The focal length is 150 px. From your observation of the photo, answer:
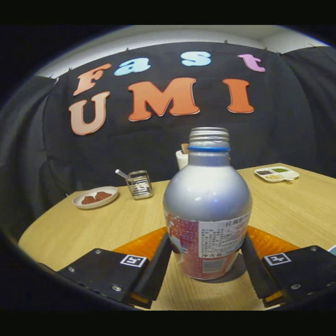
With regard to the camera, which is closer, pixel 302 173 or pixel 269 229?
pixel 269 229

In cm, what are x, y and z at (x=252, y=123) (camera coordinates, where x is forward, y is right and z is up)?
(63.1, 39.5, 26.0)

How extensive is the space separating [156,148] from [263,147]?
53.4 centimetres

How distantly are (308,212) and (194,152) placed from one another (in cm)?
31.1

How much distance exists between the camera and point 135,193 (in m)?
0.480

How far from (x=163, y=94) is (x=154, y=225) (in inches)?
24.83

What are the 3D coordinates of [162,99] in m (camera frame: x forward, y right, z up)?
(0.652, -0.042, 0.365)

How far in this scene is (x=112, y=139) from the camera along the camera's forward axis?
2.371ft

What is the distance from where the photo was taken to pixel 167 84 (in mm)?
630

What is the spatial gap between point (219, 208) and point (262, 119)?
756mm

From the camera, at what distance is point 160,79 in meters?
0.626

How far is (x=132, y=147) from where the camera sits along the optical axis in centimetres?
72.4

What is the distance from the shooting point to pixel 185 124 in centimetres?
67.1

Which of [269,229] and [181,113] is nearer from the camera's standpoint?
[269,229]

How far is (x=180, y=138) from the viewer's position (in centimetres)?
69.0

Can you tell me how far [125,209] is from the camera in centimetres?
43.0

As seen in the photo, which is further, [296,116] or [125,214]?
[296,116]

